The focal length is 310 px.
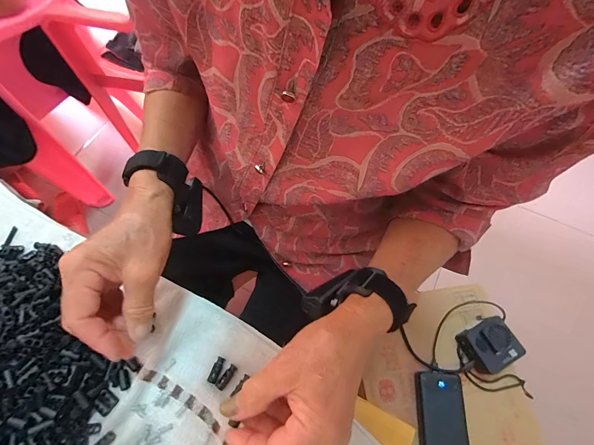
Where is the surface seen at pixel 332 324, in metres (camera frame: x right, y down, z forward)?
(0.027, 0.078, 0.236)

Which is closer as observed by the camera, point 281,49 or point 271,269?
point 281,49

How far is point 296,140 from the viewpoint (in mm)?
277

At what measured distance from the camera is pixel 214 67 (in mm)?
271

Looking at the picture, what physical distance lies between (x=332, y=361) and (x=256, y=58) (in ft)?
0.750

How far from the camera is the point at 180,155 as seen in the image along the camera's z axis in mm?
341

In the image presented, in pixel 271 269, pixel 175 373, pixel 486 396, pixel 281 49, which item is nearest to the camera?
pixel 281 49

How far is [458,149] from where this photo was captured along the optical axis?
21.4cm

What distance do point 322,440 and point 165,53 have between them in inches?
14.99

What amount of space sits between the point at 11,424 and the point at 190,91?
0.360 metres

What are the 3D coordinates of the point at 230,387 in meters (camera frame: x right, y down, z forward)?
(-0.066, 0.163, 0.304)

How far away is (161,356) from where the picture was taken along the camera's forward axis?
0.315m

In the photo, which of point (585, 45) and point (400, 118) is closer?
point (585, 45)

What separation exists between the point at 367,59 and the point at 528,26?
8.6cm

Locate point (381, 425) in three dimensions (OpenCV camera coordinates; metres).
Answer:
(0.084, 0.203, 0.309)

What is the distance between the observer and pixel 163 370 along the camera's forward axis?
31.1cm

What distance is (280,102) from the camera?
24.5 centimetres

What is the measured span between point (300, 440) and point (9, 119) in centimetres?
83.1

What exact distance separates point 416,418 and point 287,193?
46.5 centimetres

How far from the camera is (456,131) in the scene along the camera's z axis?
8.33 inches

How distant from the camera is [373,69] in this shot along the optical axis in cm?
20.8

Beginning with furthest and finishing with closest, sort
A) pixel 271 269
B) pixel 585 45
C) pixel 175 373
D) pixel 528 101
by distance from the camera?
1. pixel 271 269
2. pixel 175 373
3. pixel 528 101
4. pixel 585 45

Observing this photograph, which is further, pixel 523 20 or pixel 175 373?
pixel 175 373
